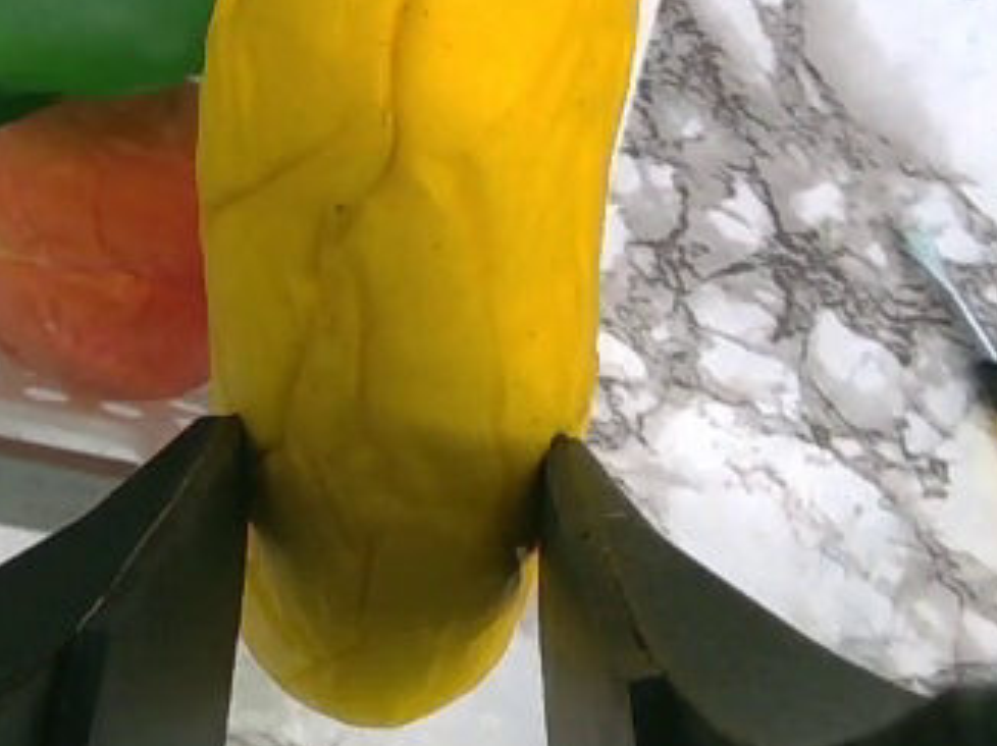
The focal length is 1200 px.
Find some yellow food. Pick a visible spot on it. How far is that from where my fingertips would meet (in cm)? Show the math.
Where the fingertips would meet: pixel (384, 468), depth ≈ 14.9 cm
Yellow food: pixel (417, 71), depth ≈ 11.1 cm
Forward = object depth − fingertip depth = 11.1 − 14.9 = -3.8 cm
Right of the fingertips ≈ 0.5 cm
Down from the fingertips ≈ -4.1 cm
Distance = √(forward² + right² + down²) = √((-3.8)² + 0.5² + (-4.1)²) = 5.6 cm
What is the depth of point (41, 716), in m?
0.069
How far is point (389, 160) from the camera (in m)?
0.114
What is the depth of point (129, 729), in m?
0.086
